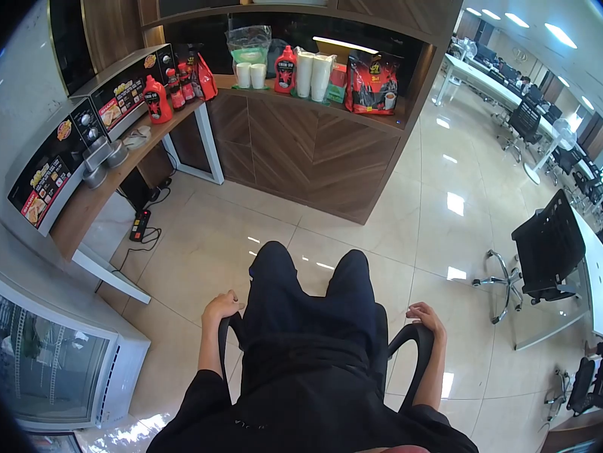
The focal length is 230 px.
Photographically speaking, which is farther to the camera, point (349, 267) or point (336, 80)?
point (336, 80)

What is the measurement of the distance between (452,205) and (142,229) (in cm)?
237.6

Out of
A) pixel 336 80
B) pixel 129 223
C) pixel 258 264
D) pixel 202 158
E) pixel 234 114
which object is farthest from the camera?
pixel 202 158

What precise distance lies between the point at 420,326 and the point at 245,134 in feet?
4.013

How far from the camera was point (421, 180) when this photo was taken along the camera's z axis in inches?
69.10

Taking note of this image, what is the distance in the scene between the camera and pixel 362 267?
30.34 inches

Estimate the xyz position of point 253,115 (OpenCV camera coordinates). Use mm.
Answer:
(-254, -566, 1075)

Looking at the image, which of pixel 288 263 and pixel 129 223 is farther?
pixel 129 223

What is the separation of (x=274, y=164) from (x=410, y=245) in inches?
40.11

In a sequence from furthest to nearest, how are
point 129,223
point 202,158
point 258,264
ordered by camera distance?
point 202,158 → point 129,223 → point 258,264

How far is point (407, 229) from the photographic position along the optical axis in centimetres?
148.1

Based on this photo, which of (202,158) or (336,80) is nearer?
(336,80)

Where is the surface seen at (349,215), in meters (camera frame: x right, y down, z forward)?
(0.302, -0.068, 1.435)

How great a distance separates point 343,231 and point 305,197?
1.056 ft

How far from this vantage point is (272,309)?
60.6cm

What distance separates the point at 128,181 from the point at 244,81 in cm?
106.6

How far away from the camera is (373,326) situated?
612 mm

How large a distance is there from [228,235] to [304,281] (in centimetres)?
54.6

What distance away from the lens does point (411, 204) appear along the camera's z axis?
1.583 metres

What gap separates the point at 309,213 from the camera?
4.948 ft

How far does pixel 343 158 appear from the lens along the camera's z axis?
3.599 ft

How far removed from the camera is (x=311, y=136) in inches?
41.82

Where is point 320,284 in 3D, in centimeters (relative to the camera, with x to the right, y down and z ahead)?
(10.2, 30.9, 121.6)
